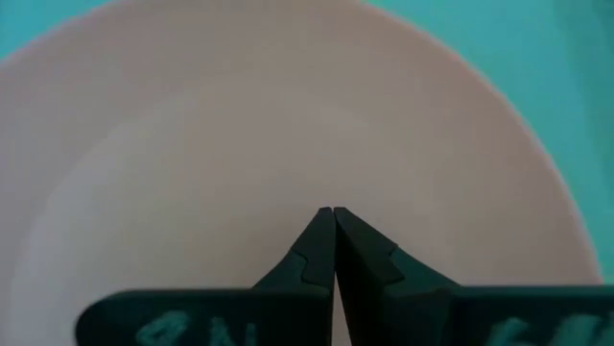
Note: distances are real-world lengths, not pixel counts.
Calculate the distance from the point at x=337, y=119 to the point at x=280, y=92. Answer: I get 0.027 meters.
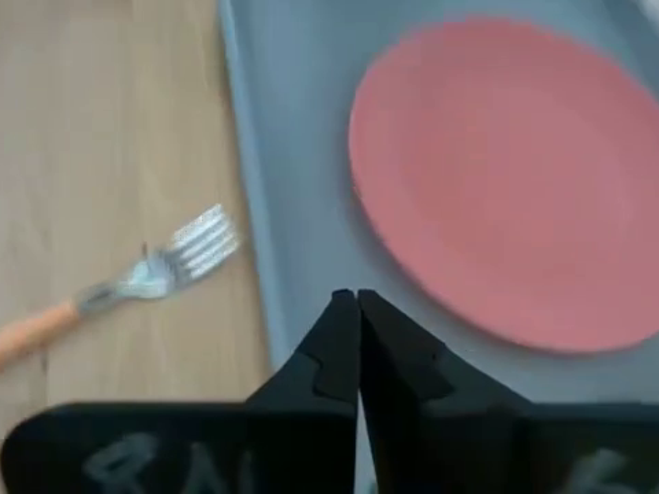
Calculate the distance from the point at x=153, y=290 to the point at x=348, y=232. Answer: I get 0.117 meters.
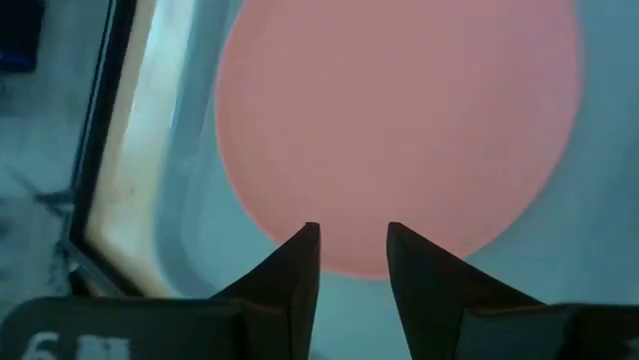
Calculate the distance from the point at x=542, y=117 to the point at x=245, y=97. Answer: I get 0.215 meters.
